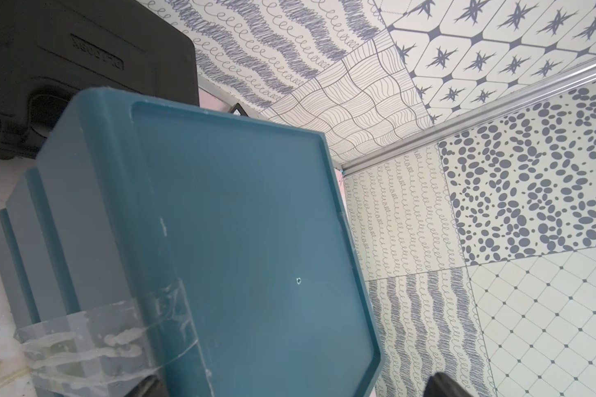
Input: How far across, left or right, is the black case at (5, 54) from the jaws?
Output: 0.219 m to the left
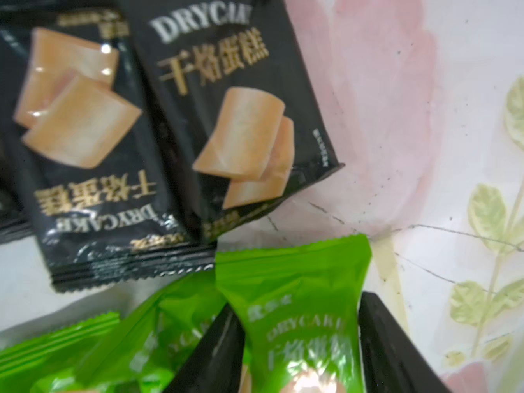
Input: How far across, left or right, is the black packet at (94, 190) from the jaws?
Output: 0.058 m to the left
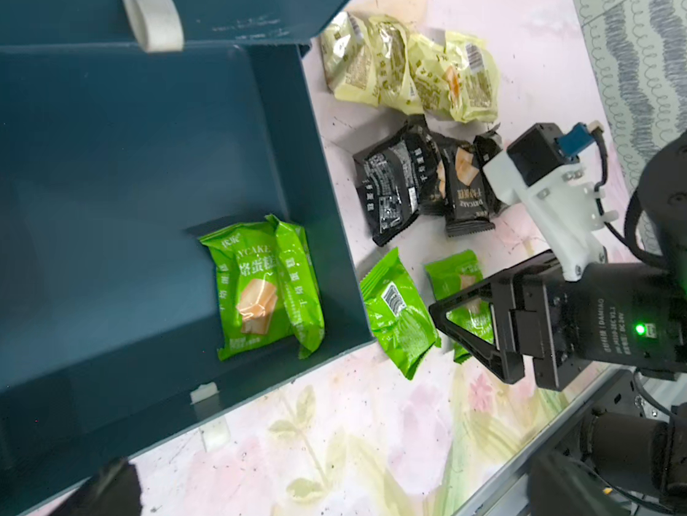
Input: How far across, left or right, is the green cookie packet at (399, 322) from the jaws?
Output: 0.046 m to the right
